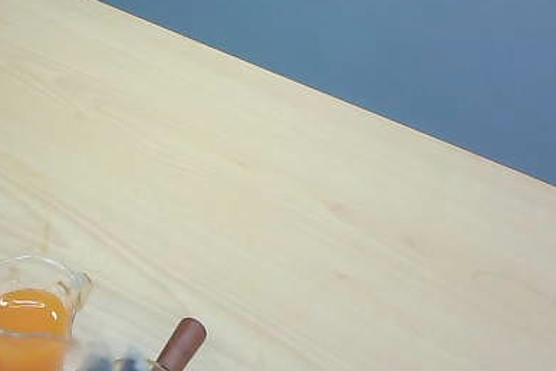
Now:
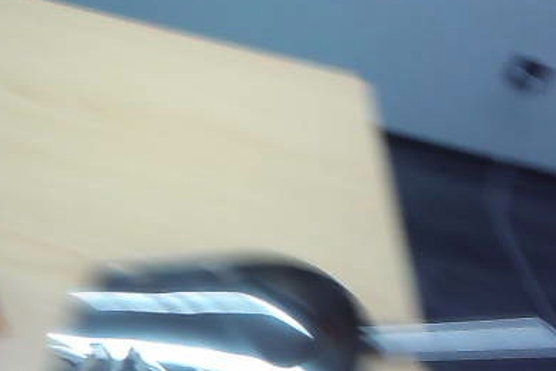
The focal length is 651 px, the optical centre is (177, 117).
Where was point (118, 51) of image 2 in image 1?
[428, 177]
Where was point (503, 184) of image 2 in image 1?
out of view
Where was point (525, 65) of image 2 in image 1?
out of view
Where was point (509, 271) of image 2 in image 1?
out of view
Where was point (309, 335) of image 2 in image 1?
out of view
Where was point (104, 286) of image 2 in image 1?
out of view
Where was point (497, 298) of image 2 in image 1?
out of view
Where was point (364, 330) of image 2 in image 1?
out of view
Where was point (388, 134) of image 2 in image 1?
out of view
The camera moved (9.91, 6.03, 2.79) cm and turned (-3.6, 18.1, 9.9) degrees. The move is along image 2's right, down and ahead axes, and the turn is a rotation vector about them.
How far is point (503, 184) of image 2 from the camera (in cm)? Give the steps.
Match in image 1: out of view, so can't triangulate
Depth by eye ≈ 207.1 cm
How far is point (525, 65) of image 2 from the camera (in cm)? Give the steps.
Match in image 1: out of view, so can't triangulate
Depth by eye ≈ 185.6 cm
